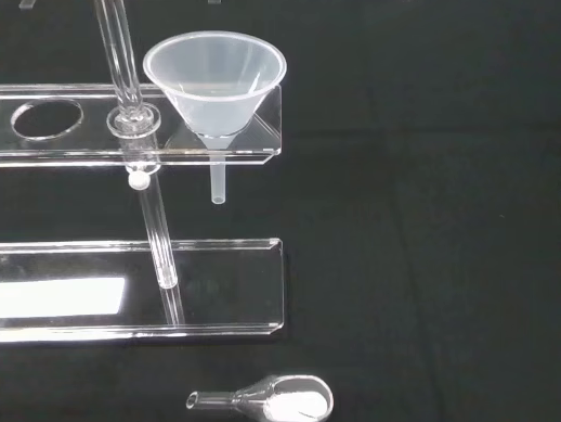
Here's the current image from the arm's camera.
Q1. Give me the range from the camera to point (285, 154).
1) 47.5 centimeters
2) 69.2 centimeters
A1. 2) 69.2 centimeters

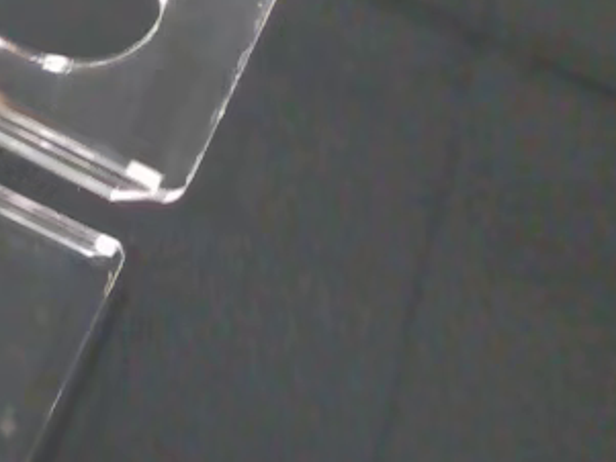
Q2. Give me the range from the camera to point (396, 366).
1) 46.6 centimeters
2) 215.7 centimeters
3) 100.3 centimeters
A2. 1) 46.6 centimeters

